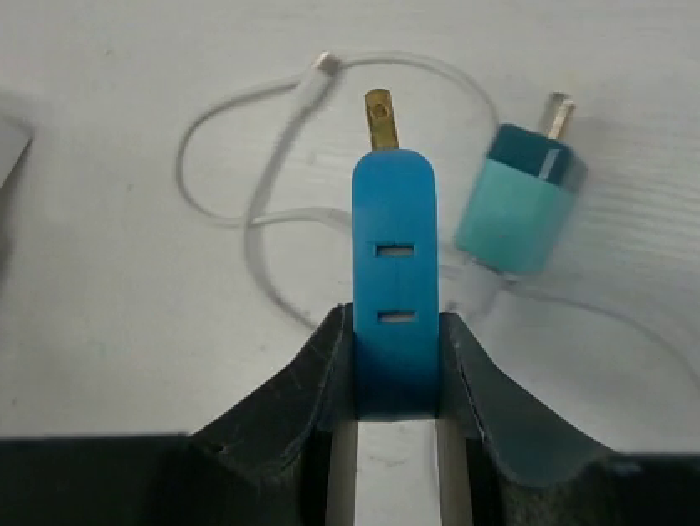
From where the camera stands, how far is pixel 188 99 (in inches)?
12.39

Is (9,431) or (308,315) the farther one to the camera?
(9,431)

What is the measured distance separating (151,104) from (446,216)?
16.0 cm

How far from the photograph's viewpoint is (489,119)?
0.820 feet

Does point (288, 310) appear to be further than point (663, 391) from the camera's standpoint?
Yes

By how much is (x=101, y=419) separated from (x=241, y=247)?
0.117 meters

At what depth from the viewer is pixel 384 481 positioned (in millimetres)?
263

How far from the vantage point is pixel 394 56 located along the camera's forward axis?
26.7cm

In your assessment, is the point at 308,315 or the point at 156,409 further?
the point at 156,409

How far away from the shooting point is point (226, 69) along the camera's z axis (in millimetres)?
305

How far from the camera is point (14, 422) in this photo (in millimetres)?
362

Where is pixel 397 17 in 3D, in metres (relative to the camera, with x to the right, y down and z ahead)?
(0.020, -0.101, 0.268)

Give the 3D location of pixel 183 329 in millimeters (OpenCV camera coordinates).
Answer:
(-77, 30, 313)

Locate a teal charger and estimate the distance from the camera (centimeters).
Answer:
(521, 196), 20.4 centimeters

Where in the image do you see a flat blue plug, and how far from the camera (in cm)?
(396, 238), 12.7 cm

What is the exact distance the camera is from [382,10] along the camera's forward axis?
0.889 feet

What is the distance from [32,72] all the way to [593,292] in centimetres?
30.9

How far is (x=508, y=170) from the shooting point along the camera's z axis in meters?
0.206

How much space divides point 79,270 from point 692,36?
296 mm
